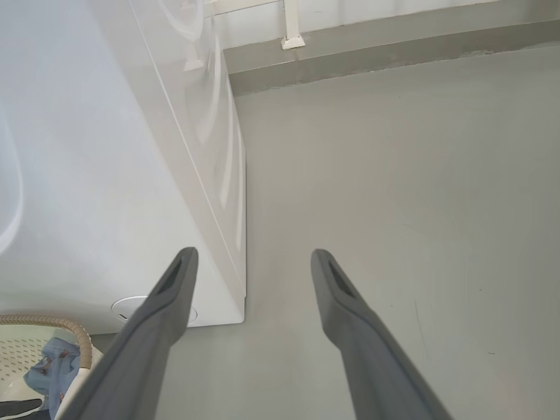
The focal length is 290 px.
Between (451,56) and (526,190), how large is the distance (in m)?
0.500

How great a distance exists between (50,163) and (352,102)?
2.383 ft

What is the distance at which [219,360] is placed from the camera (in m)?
0.368

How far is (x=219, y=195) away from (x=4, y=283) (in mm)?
246

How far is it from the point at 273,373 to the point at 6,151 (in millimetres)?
352

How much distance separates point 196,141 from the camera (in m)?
0.256

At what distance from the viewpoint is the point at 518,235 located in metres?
0.447

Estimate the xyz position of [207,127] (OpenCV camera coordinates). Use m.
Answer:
(-0.081, -0.093, 0.313)

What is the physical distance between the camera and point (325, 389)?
1.100 ft

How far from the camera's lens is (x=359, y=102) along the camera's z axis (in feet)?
2.485

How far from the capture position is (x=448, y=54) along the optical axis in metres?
0.813

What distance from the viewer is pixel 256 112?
784 mm

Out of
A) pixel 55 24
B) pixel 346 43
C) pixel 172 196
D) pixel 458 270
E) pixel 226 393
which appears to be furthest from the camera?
pixel 346 43

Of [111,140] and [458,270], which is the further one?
[458,270]

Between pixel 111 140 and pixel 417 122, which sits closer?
pixel 111 140

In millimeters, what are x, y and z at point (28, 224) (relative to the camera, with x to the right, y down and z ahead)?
(-199, 11, 200)

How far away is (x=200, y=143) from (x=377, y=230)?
333 millimetres

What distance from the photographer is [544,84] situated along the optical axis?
0.718 metres

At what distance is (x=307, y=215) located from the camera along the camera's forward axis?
0.526 meters

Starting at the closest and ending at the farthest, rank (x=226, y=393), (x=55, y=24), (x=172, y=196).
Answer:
(x=55, y=24), (x=172, y=196), (x=226, y=393)

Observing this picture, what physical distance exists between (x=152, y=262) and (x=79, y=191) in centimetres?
9.5

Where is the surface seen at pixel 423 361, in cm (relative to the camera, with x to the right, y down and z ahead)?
(16.5, 17.6, 34.5)
